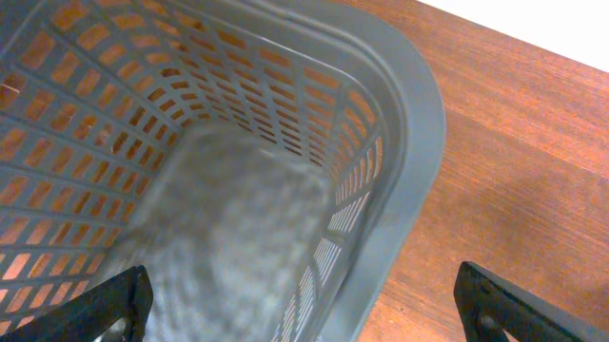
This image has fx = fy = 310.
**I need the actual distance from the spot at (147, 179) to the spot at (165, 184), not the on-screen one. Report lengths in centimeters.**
Around 2.2 centimeters

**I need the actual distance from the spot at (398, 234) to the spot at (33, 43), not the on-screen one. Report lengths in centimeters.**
Around 27.0 centimeters

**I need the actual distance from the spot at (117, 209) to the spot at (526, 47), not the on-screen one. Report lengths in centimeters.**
Around 61.0 centimeters

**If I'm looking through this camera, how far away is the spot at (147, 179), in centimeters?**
Around 40.6 centimeters

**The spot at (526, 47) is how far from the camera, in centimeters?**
Around 45.2 centimeters

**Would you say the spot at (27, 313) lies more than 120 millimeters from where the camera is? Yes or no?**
Yes

